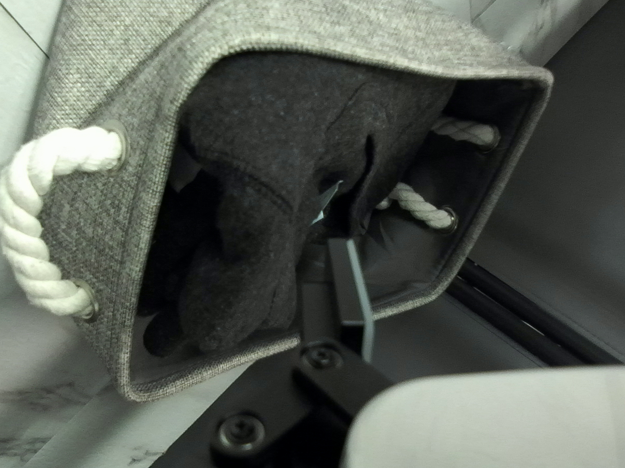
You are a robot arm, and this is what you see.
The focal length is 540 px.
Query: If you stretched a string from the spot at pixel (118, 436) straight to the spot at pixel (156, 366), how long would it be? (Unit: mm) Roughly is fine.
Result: 246 millimeters
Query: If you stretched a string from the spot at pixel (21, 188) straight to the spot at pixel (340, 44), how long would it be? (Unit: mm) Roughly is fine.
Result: 139 millimeters
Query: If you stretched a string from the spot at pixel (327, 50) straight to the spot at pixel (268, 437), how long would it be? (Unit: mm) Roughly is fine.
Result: 165 millimeters
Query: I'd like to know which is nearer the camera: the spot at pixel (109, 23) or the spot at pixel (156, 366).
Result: the spot at pixel (109, 23)
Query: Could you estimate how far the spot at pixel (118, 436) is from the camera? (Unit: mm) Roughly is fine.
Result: 481 millimeters
